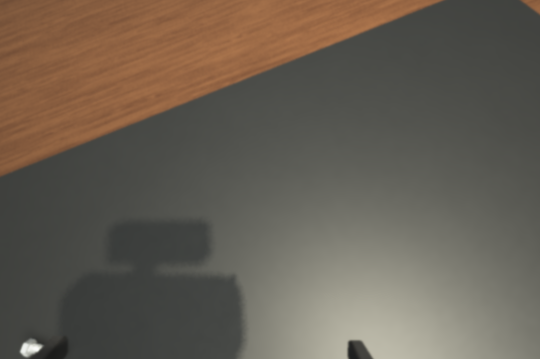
**Question:** Report the distance the bolt at (x=30, y=347) lies ahead of the fingertips along the gripper's heading.
**Answer:** The forward offset of the bolt at (x=30, y=347) from the gripper's fingertips along the gripper's axis is 19.9 cm.

**Question:** Which is closer to the manipulator's fingertips, the point at (x=84, y=240) or the point at (x=45, y=186)?
**Answer:** Between the point at (x=45, y=186) and the point at (x=84, y=240), the end-of-arm tool is nearest to the point at (x=84, y=240).

**Question:** how much left or right till im lined up with the bolt at (x=30, y=347)
**Answer:** In the left-right direction, the bolt at (x=30, y=347) is displaced from the claw by 19.5 cm left.

**Question:** To point directly at the bolt at (x=30, y=347), which way does the arm need to shift in the wrist camera view, upward or downward?
**Answer:** From the wrist cam's viewpoint, getting the tool on the bolt at (x=30, y=347) means going down.

